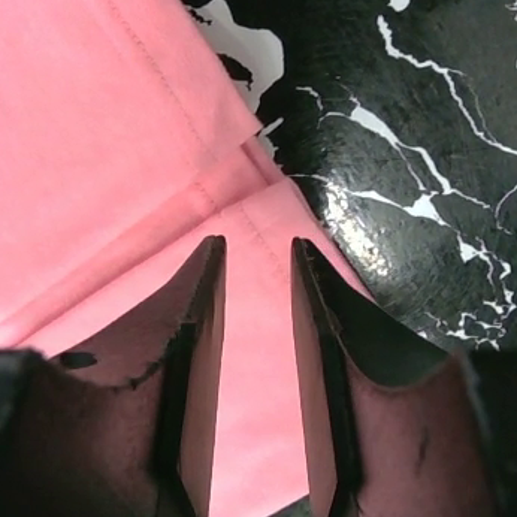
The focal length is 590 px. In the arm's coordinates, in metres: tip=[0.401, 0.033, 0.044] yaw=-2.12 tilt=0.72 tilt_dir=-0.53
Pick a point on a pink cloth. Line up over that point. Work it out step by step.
Pink cloth: pixel (20, 133)
Spot straight below the gripper: (258, 229)
Offset right in the picture ≈ -0.069 m
Offset up in the picture ≈ 0.029 m
Picture right, in the arm's axes = (cos(yaw), sin(yaw)) = (cos(-2.12), sin(-2.12)) = (-0.522, -0.853)
Picture up, in the arm's axes = (-sin(yaw), cos(yaw)) = (0.853, -0.522)
Move = offset right * picture right + offset up * picture up = -0.069 * (-0.522, -0.853) + 0.029 * (0.853, -0.522) = (0.061, 0.044) m
Target = tip + move = (0.401, 0.033) + (0.061, 0.044) = (0.462, 0.077) m
Length of the move = sqrt(0.061^2 + 0.044^2) = 0.075 m
Already lined up (within 0.02 m)? 0.075 >= 0.02, so no
